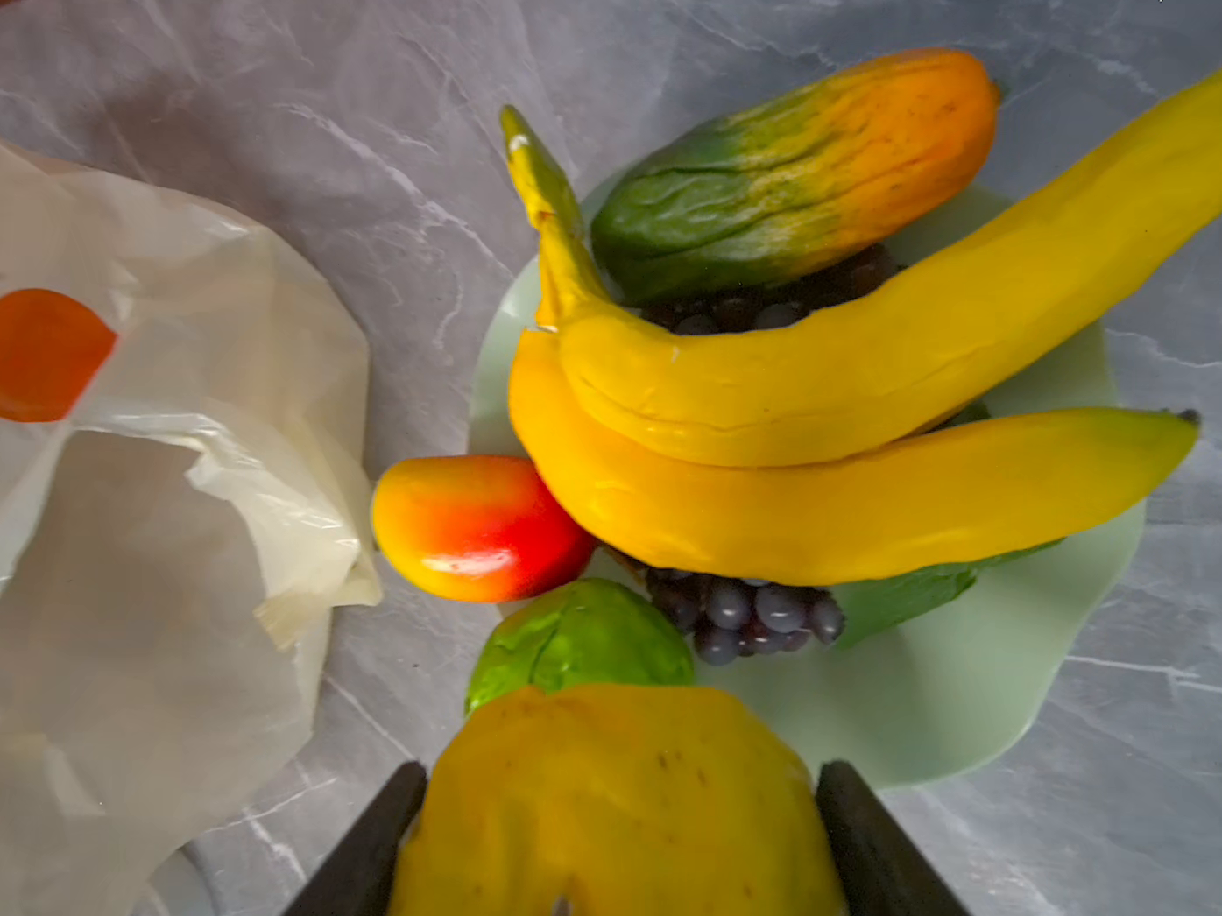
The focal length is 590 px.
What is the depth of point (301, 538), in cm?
27.0
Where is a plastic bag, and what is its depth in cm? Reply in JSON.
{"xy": [66, 313], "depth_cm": 26.9}
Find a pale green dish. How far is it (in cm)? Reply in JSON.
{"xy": [913, 704], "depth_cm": 20.3}
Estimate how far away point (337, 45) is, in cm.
34.5
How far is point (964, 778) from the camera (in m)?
0.238
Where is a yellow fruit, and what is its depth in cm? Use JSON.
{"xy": [615, 861], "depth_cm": 6.5}
